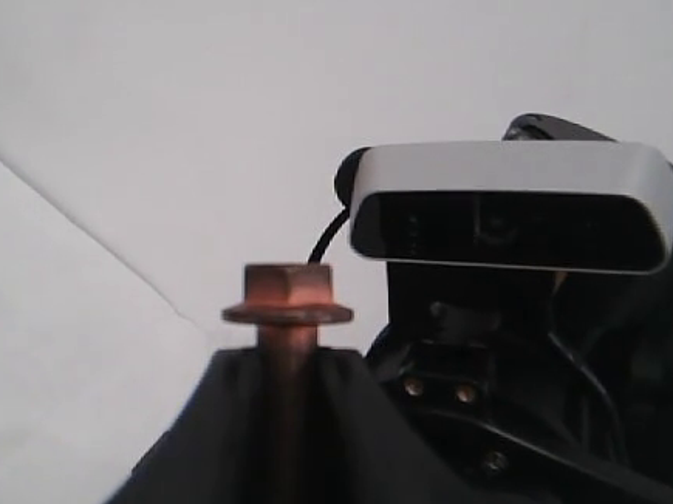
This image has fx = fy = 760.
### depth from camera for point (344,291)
759 mm

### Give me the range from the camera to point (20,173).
813 mm

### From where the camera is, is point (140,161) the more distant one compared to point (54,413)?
yep

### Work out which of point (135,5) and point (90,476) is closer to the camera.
point (90,476)

